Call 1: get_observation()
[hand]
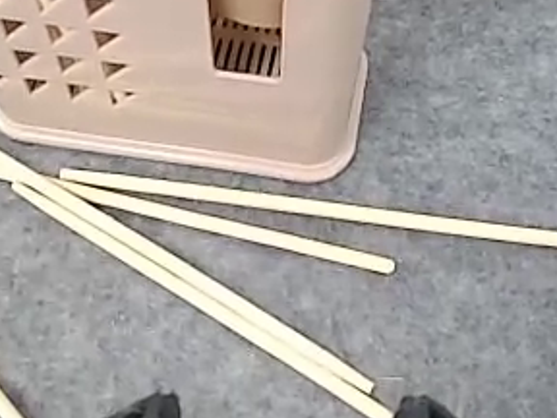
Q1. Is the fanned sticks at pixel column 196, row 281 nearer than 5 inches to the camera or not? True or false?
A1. False

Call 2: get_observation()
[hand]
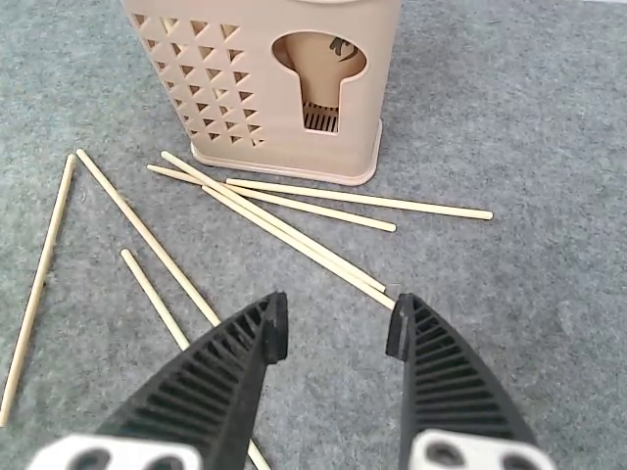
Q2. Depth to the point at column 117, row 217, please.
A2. 13 inches

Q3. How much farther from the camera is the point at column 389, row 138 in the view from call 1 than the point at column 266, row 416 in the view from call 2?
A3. 3 inches

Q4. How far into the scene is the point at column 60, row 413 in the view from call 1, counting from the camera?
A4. 11 inches

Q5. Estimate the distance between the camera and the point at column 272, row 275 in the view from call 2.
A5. 12 inches

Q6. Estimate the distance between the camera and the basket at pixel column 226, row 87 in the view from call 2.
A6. 10 inches

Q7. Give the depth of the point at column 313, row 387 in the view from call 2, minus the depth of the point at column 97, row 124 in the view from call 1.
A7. -2 inches

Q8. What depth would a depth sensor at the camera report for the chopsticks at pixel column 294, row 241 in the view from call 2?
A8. 12 inches

